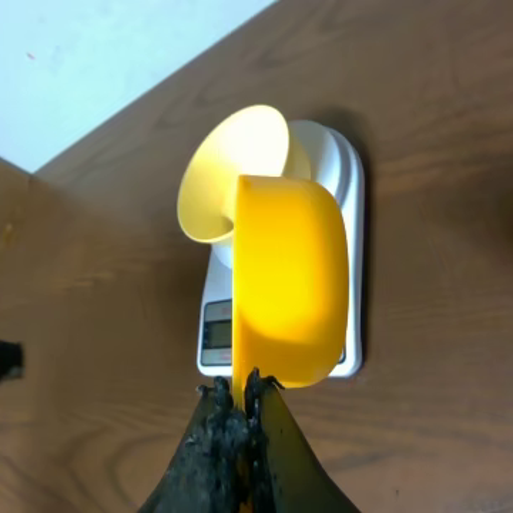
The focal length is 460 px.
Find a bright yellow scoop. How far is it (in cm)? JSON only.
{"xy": [289, 325], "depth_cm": 10.9}
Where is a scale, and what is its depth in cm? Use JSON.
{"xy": [334, 157], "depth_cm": 35.6}
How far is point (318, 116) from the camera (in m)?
0.447
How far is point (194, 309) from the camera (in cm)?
46.1
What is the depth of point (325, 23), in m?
0.499
